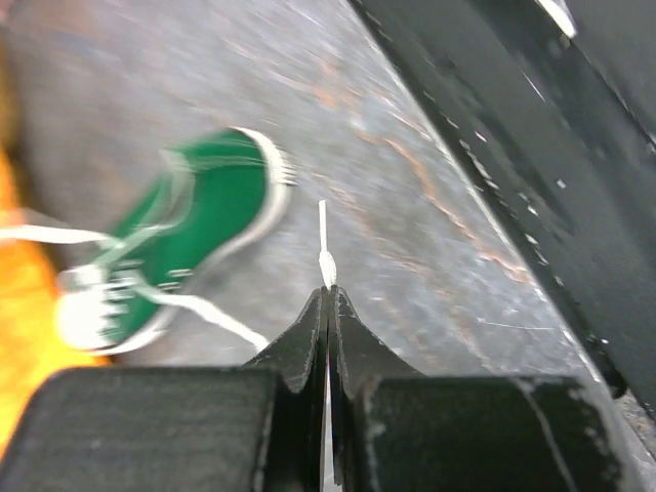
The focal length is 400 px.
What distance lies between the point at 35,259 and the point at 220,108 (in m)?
0.25

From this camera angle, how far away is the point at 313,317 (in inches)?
4.40

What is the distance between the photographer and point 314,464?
67mm

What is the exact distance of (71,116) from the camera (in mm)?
366

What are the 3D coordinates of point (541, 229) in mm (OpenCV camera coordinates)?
(95, -8, 183)

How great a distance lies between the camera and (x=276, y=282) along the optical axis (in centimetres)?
26.7

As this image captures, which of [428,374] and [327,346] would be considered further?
[428,374]

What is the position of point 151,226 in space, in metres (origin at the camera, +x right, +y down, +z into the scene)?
(-0.109, -0.013, 0.238)

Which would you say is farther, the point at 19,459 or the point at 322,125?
the point at 322,125

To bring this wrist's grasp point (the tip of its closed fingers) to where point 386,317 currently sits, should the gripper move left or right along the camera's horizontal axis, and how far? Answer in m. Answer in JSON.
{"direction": "right", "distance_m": 0.032}

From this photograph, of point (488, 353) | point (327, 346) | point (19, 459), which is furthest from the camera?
point (488, 353)

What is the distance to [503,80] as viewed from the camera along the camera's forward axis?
0.18 metres

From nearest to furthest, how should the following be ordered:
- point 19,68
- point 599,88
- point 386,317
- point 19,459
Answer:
point 19,459, point 599,88, point 386,317, point 19,68

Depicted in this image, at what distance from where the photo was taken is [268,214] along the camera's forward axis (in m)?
0.24

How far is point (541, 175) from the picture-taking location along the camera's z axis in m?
0.18

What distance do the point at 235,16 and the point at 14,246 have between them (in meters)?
0.29

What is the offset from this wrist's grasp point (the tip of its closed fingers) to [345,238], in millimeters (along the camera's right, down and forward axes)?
(9, -24, 88)

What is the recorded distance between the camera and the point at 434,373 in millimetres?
220

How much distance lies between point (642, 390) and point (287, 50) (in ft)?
0.83

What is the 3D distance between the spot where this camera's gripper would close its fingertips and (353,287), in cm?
9.1

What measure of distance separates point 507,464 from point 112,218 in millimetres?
387

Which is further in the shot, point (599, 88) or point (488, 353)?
point (488, 353)

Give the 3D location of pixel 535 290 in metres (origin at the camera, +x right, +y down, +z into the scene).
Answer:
(0.096, 0.020, 0.189)

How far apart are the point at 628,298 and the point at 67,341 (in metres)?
0.41

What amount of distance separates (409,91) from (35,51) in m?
0.39

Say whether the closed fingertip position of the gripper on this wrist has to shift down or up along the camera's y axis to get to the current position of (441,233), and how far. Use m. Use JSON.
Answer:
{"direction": "up", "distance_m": 0.026}

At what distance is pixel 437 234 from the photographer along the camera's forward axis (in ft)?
0.69
